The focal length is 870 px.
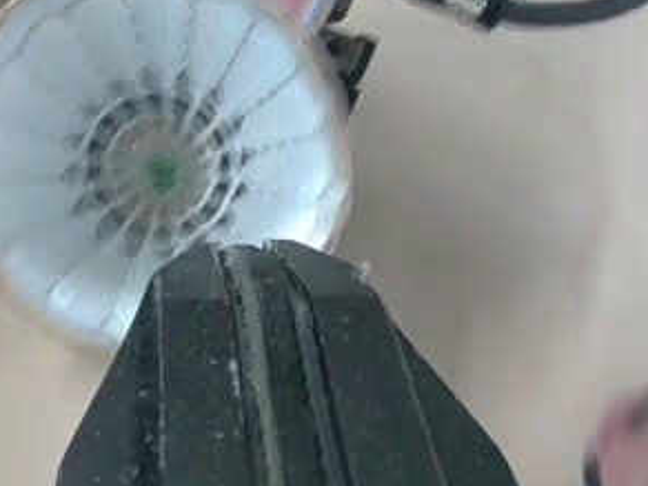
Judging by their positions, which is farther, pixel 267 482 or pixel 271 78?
pixel 271 78

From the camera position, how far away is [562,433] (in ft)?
0.982

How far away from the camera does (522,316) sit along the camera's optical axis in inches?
12.44

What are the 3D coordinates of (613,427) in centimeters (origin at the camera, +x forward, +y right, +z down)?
(27.6, 8.3, 5.3)

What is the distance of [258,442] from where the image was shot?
63mm

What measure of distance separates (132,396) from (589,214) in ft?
0.981

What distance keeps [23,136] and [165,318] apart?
139 mm

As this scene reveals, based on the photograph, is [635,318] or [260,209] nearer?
[260,209]

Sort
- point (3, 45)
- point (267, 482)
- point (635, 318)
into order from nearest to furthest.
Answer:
point (267, 482) → point (3, 45) → point (635, 318)

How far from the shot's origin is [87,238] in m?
0.209

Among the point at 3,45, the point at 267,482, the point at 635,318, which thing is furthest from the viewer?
the point at 635,318

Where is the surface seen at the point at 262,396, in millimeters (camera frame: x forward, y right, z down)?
(67, -5, 11)

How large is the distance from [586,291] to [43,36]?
0.716 feet

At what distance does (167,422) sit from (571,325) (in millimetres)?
273

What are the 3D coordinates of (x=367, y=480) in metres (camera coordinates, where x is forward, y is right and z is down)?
(0.062, 0.003, 0.016)

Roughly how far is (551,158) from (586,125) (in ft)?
0.086

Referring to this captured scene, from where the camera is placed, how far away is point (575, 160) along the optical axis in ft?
1.166

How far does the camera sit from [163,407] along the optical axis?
0.064m

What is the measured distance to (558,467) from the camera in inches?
11.57

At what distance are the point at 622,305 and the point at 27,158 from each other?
22.1 centimetres

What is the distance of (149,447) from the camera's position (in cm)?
6.2

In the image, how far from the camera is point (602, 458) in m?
0.274

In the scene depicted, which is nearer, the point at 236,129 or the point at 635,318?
the point at 236,129
